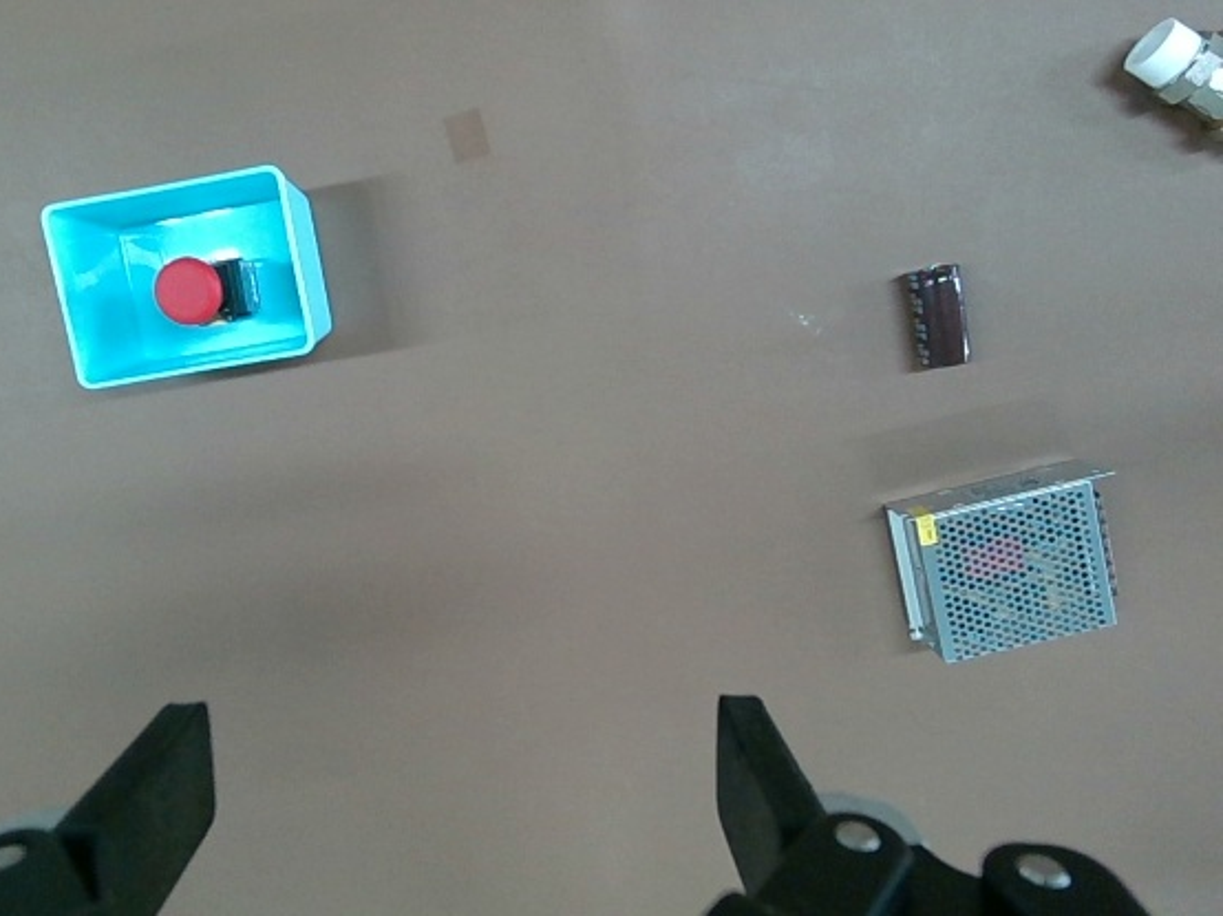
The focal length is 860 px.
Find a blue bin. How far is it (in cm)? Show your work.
Location: (111, 243)
Edges: (60, 301), (319, 253)
Size in the image = √((319 - 60)² + (301 - 253)²) = 263 px
Real size ≈ 15.3 cm
Distance from the camera = focal length × real size / size in the image = 860 × 15.3 / 263 = 50.0 cm
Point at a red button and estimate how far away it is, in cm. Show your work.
Location: (190, 285)
Edges: (155, 292), (221, 292)
Size in the image = 221 - 155 = 66 px
Real size ≈ 3.8 cm
Distance from the camera = focal length × real size / size in the image = 860 × 3.8 / 66 = 49.5 cm
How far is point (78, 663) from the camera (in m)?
0.605
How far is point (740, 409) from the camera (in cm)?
56.1
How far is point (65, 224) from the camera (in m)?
0.509
